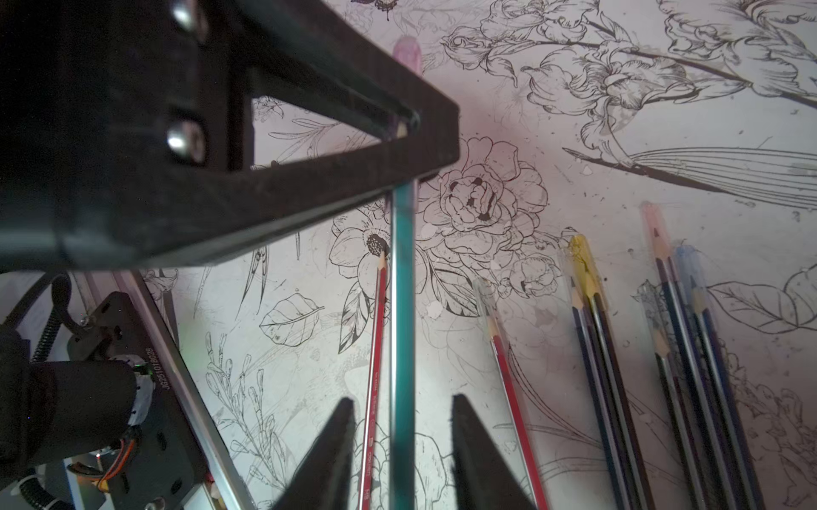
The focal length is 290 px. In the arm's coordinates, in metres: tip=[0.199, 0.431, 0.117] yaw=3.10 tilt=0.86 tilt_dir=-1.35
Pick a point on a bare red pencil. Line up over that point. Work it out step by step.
Bare red pencil: pixel (375, 353)
Spot straight below the gripper: (402, 414)
Error right in the image ≈ -0.049 m
Error up in the image ≈ 0.022 m
Image right, in the arm's axes = (cos(yaw), sin(yaw)) = (cos(3.10), sin(3.10)) = (-0.999, 0.042)
Image up, in the arm's axes = (-sin(yaw), cos(yaw)) = (-0.042, -0.999)
Move = error right · image right + error up · image up = -0.049 · (-0.999, 0.042) + 0.022 · (-0.042, -0.999) = (0.048, -0.024) m
Target = tip + move = (0.199, 0.431) + (0.048, -0.024) = (0.247, 0.407) m
Length of the move = √(0.048² + (-0.024)²) = 0.054 m
Lined up before moving (within 0.02 m)? 0.054 ≥ 0.02, so no
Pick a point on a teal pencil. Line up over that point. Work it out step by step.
Teal pencil: pixel (402, 308)
Spot straight below the gripper: (402, 414)
Error right in the image ≈ 0.003 m
Error up in the image ≈ 0.031 m
Image right, in the arm's axes = (cos(yaw), sin(yaw)) = (cos(3.10), sin(3.10)) = (-0.999, 0.042)
Image up, in the arm's axes = (-sin(yaw), cos(yaw)) = (-0.042, -0.999)
Move = error right · image right + error up · image up = 0.003 · (-0.999, 0.042) + 0.031 · (-0.042, -0.999) = (-0.004, -0.031) m
Target = tip + move = (0.199, 0.431) + (-0.004, -0.031) = (0.195, 0.400) m
Length of the move = √((-0.004)² + (-0.031)²) = 0.031 m
Lined up before moving (within 0.02 m)? 0.031 ≥ 0.02, so no
